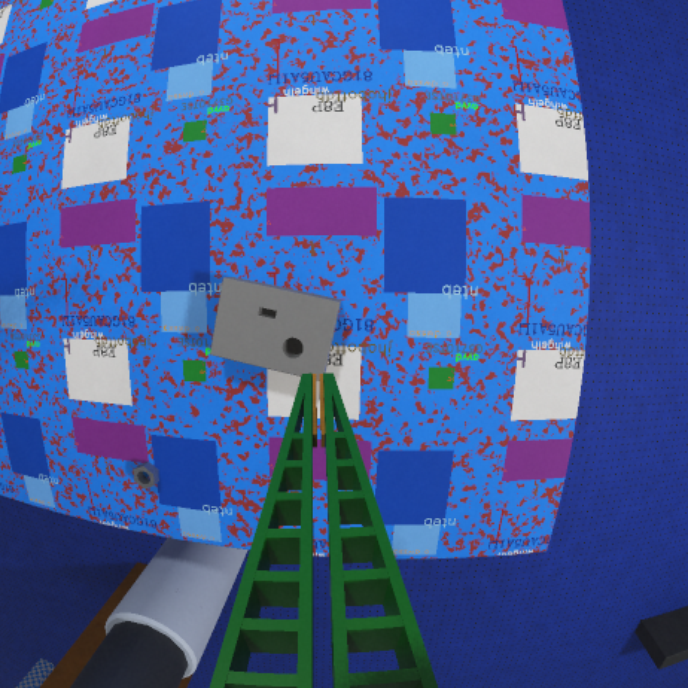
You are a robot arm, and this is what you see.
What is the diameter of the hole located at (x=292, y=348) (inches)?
0.5
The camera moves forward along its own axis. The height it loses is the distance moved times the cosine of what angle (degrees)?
10
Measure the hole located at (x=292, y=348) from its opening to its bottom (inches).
0.5
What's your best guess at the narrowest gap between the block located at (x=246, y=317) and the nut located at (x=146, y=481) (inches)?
4.0
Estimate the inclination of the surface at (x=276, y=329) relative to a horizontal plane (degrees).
0
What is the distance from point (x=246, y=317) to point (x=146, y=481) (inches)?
5.7
